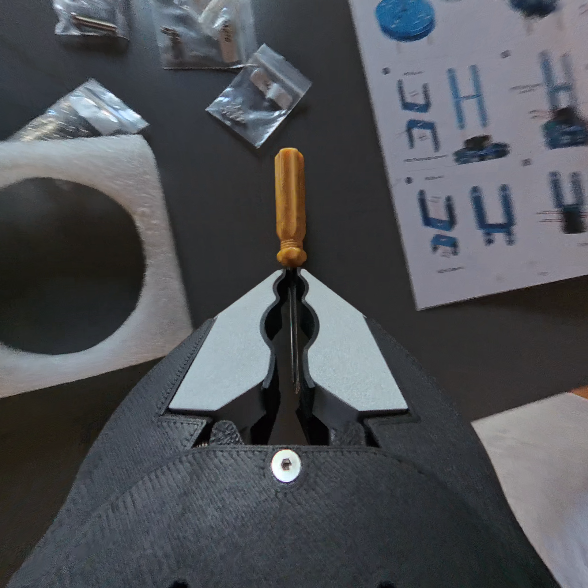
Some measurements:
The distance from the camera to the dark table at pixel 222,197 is 6.1 in.
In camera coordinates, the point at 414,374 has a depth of 2.9 in.
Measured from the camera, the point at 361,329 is 3.6 in away.
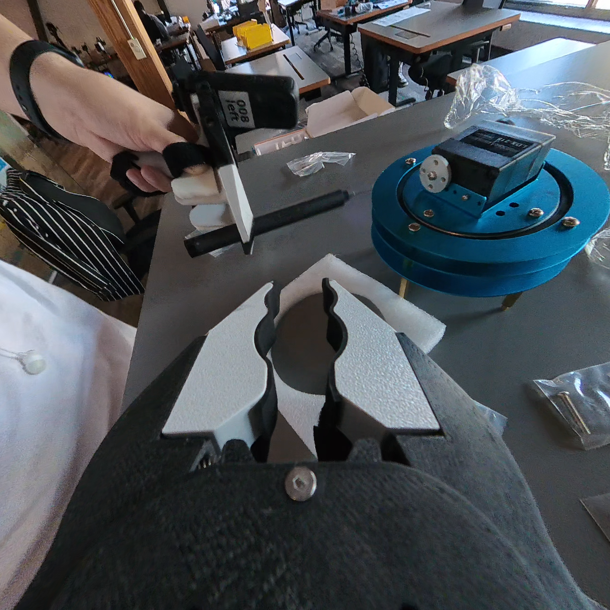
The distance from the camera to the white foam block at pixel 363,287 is 8.2 in.
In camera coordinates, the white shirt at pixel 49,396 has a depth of 8.0 in.
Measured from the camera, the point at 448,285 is 5.8 in away.
